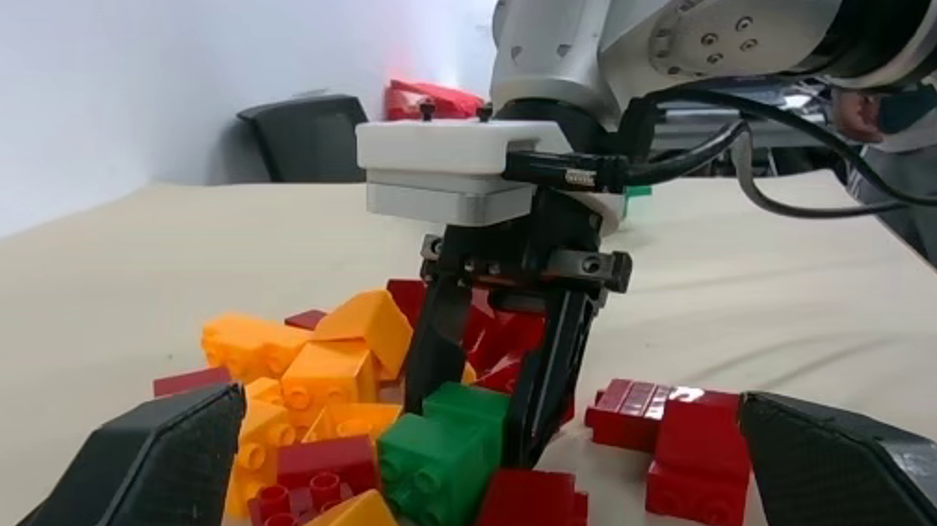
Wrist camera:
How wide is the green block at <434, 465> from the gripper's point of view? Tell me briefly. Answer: About 3.5 cm.
